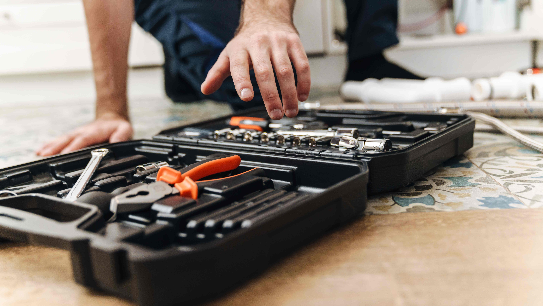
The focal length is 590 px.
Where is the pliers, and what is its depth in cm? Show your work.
Position in the image: (166, 179)
Edges: (110, 208), (237, 155)
Apparent size = √((237 - 110)² + (208 - 155)²) = 138 px
Actual size ≈ 13.6 cm
Distance from the camera = focal length · actual size / apparent size = 590 · 13.6 / 138 = 58.1 cm
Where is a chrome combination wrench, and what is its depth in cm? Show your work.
Position in the image: (87, 174)
Edges: (69, 200), (103, 148)
Apparent size = √((103 - 69)² + (200 - 148)²) = 62 px
Actual size ≈ 6.9 cm
Distance from the camera = focal length · actual size / apparent size = 590 · 6.9 / 62 = 65.7 cm
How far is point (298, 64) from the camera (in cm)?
68.7
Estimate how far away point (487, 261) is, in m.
0.508
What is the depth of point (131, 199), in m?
0.554
